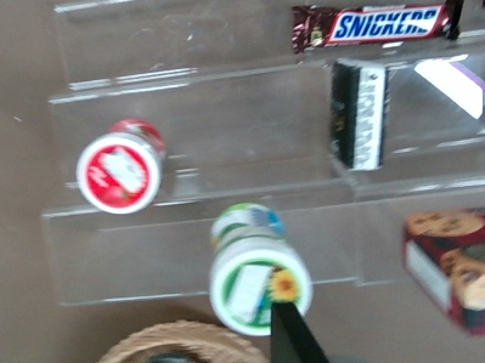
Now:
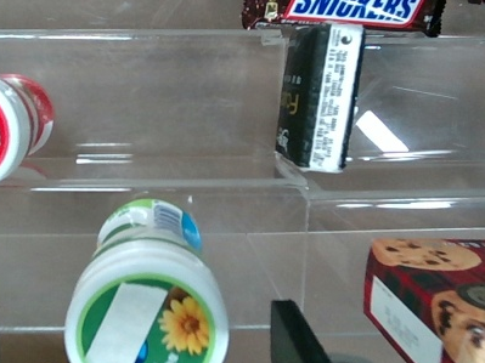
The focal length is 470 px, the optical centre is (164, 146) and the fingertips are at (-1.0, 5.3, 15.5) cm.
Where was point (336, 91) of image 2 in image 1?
[369, 113]
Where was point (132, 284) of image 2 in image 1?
[248, 265]
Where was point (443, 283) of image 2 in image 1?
[451, 244]
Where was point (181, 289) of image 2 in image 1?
[278, 266]
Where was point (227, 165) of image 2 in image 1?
[295, 166]
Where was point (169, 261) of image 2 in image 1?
[268, 250]
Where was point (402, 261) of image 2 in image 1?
[425, 231]
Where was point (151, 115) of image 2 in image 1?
[234, 136]
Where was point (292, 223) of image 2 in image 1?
[347, 209]
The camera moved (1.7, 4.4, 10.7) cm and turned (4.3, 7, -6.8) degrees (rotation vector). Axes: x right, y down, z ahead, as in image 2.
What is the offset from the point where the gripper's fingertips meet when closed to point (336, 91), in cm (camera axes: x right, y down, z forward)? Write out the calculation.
Match in image 1: (369, 113)
Lens distortion: small
With the camera's turn undone = (369, 113) rotated by (-4.3, -7, 6.8) degrees = (304, 169)
Parallax in y = 169 − 91 = 78 px
Pixels from centre = 169 − 146 = 23 px
Depth = (focal length × move down − pixels from centre × move ahead) ÷ parallax = (470 × 4.4 − 23 × 10.7) ÷ 78 = (2068 − 246.1) ÷ 78 = 1821.9 ÷ 78 = 23.4 cm
Right of the camera = (x − centre x) × depth ÷ focal length = (336 − 164) × 23.4 ÷ 470 = 8.6 cm
Down from the camera = (y − centre y) × depth ÷ focal length = (91 − 146) × 23.4 ÷ 470 = -2.7 cm
Offset = (right, down, depth) − fingertips = (8.6, -2.7, 23.4) − (-1.0, 5.3, 15.5) = (9.6, -8.0, 7.9) cm
Between the fingers? no
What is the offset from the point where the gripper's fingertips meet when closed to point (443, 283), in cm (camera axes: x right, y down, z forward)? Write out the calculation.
Match in image 1: (451, 244)
Lens distortion: small
With the camera's turn undone = (451, 244) rotated by (-4.3, -7, 6.8) degrees = (368, 303)
Parallax in x = 368 − 443 = -75 px
Pixels from centre = 368 − 164 = 204 px
Depth = (focal length × move right − pixels from centre × move ahead) ÷ parallax = (470 × 1.7 − 204 × 10.7) ÷ (-75) = (799 − 2182.8) ÷ (-75) = -1383.8 ÷ (-75) = 18.5 cm
Right of the camera = (x − centre x) × depth ÷ focal length = (443 − 164) × 18.5 ÷ 470 = 11.0 cm
Down from the camera = (y − centre y) × depth ÷ focal length = (283 − 146) × 18.5 ÷ 470 = 5.4 cm
Offset = (right, down, depth) − fingertips = (11.0, 5.4, 18.5) − (-1.0, 5.3, 15.5) = (12.0, 0.1, 3.0) cm
Between the fingers? no
